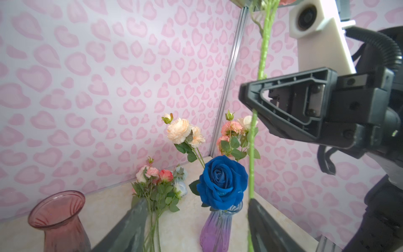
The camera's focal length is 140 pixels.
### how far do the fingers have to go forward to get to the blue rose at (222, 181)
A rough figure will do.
8 centimetres

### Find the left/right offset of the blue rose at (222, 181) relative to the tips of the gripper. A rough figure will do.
right 4 centimetres

